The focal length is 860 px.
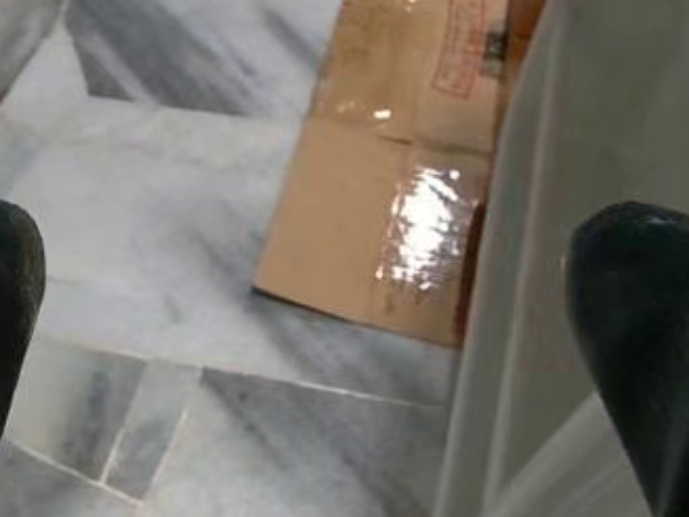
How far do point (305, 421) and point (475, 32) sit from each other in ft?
1.829

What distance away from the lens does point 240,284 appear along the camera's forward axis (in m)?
0.892

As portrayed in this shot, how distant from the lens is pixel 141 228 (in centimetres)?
91.9

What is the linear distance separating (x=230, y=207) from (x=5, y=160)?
274 mm

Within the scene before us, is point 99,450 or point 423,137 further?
point 423,137

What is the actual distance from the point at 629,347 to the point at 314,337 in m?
0.784

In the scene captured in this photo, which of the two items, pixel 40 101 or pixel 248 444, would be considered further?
pixel 40 101

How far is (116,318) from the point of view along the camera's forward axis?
863mm

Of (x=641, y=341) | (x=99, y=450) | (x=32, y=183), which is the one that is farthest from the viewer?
(x=32, y=183)

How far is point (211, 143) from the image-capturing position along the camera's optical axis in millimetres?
980

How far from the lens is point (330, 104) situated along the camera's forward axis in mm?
1017

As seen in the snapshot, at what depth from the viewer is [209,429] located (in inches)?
32.05

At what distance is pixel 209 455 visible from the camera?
2.629ft

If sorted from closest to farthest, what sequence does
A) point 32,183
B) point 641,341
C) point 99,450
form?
1. point 641,341
2. point 99,450
3. point 32,183

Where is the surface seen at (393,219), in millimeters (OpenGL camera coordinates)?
(52, 44, -937)

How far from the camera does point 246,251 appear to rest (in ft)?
2.994

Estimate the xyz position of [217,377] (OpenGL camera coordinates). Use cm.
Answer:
(-12.7, -11.6, -84.1)

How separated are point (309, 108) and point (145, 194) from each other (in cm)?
22.4

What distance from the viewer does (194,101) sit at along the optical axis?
3.320 feet

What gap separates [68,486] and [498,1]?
798mm

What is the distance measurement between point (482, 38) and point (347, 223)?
0.336m

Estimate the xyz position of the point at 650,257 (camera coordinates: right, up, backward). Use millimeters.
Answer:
(31, 0, -91)
